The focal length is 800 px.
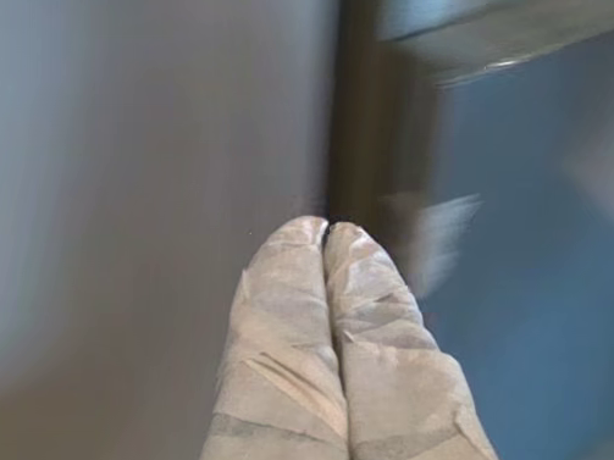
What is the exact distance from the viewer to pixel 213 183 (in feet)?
1.728

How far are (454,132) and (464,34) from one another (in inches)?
2.73

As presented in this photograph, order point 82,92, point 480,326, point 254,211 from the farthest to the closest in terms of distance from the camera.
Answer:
1. point 480,326
2. point 254,211
3. point 82,92

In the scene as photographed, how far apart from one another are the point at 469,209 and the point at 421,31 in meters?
0.130

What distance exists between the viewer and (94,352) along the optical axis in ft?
1.795

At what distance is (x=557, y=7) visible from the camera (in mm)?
576

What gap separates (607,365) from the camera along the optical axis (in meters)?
1.004

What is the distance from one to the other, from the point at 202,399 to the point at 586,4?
41.0cm

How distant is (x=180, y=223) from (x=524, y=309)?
366mm

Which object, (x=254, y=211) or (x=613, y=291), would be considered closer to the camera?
(x=254, y=211)

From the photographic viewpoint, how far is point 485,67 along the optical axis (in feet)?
1.673

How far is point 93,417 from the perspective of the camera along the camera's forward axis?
58.5cm

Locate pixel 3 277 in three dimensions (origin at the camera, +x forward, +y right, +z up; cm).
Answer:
(46.2, -18.3, -2.8)

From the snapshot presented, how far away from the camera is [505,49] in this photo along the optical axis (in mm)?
530

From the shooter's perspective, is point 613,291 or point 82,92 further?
point 613,291

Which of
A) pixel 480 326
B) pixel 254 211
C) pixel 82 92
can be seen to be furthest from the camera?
pixel 480 326

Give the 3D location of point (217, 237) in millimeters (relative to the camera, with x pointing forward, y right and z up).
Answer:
(560, -66, -6)

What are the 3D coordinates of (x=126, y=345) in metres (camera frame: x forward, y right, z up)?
(0.564, -0.133, -0.084)

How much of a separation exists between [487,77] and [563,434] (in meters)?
0.711

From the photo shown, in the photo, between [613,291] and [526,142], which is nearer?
[526,142]

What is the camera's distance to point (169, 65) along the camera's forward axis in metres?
0.454

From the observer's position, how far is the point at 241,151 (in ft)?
1.729

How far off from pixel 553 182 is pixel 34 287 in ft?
1.306
